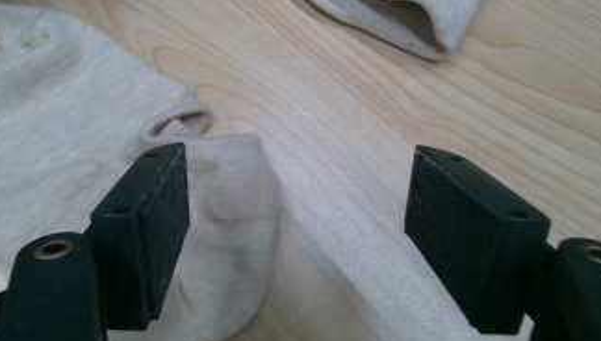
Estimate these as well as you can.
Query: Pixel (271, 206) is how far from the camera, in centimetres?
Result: 12.8 centimetres.
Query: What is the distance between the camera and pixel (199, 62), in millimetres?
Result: 169 millimetres.
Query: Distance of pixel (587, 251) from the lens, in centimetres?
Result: 6.9 centimetres.
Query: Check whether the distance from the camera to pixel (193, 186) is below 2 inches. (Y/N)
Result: N.
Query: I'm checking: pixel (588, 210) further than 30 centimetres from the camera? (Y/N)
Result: N.
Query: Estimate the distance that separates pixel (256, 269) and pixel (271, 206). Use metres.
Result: 0.020 metres.
